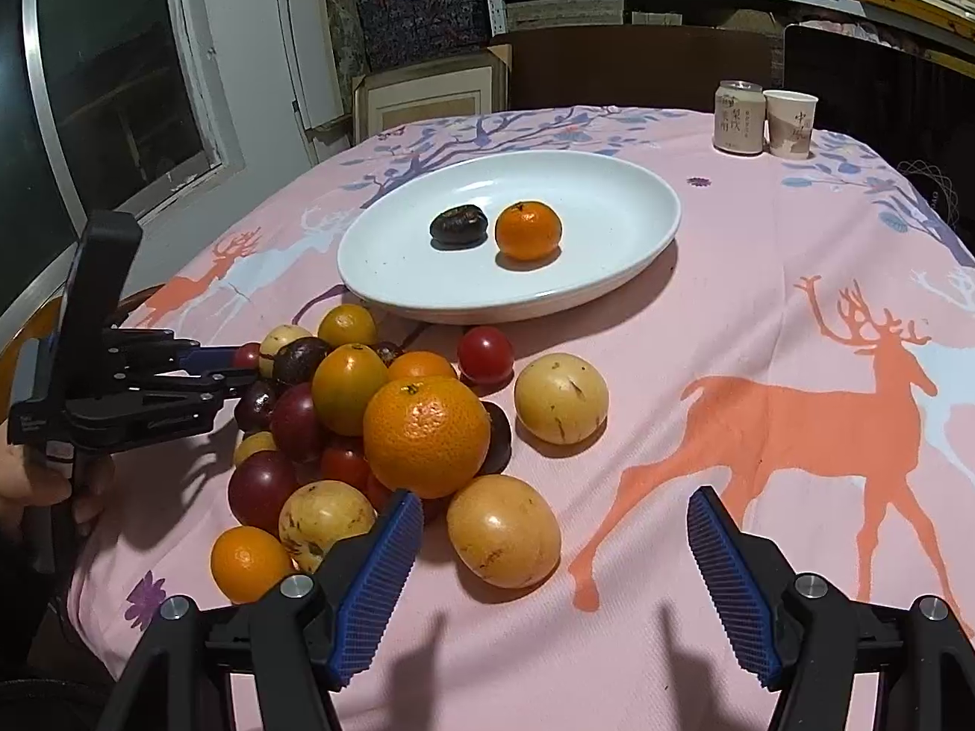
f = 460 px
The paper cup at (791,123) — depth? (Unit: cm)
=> 44.8 cm
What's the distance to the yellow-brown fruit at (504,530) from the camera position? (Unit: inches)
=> 5.6 in
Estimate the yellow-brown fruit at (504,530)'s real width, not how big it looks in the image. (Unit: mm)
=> 42 mm
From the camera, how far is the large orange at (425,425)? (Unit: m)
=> 0.145 m
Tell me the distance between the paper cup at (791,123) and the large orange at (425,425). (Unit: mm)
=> 553 mm
